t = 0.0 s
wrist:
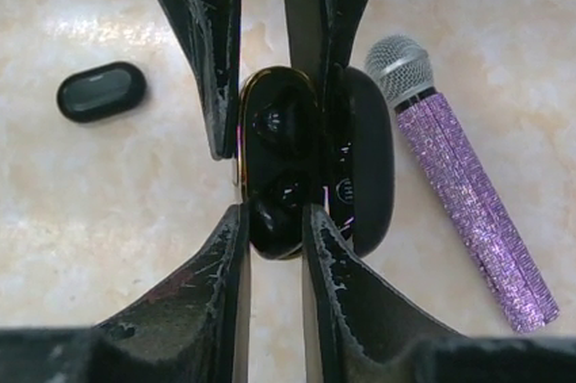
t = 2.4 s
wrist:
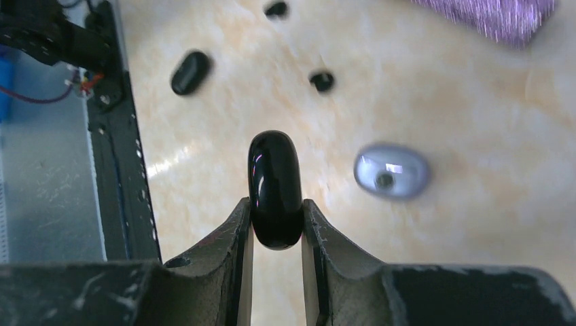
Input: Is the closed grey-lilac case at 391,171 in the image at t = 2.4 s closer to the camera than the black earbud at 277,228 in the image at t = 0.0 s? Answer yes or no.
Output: No.
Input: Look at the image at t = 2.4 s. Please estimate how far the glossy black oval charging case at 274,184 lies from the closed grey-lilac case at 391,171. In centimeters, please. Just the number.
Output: 15.7
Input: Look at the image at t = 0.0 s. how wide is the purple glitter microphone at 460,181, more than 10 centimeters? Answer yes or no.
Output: No.
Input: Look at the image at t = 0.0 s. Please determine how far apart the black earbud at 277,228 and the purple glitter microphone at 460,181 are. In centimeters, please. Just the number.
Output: 30.1
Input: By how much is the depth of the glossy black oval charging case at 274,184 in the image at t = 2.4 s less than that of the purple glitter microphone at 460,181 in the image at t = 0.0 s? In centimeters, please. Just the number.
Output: 30.4
